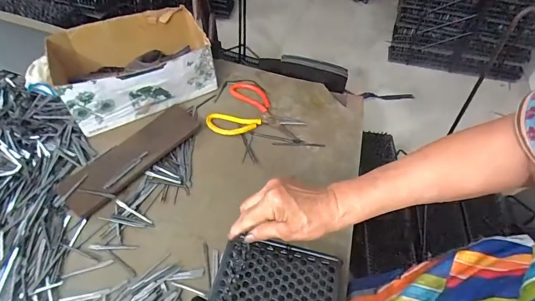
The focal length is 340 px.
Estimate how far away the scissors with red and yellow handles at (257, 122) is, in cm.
68.6
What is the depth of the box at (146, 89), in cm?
69.7
